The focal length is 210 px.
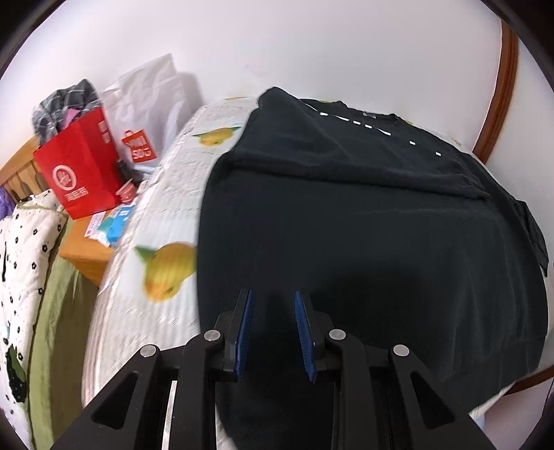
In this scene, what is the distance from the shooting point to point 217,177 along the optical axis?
232 millimetres

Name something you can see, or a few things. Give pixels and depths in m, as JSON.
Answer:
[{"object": "mattress", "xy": [162, 193], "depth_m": 0.235}]

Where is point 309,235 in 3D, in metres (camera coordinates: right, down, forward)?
(0.033, -0.004, 0.193)

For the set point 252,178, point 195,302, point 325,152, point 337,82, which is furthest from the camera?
point 337,82

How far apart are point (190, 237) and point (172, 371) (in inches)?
5.96

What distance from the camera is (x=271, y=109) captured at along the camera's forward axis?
0.342m

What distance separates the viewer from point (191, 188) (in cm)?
24.1

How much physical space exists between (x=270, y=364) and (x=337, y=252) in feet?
0.358

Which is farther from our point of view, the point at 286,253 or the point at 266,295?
the point at 286,253

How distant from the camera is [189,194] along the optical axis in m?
0.234

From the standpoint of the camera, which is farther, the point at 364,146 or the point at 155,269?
the point at 364,146

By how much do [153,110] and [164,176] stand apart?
0.889 feet

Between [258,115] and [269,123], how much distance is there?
1.88 inches

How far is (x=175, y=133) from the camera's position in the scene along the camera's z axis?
435mm

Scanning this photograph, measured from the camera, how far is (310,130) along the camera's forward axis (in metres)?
0.305

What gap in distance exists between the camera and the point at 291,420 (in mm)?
104

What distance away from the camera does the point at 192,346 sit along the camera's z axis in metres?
0.067

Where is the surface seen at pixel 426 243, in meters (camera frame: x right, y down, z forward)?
(0.154, 0.003, 0.174)
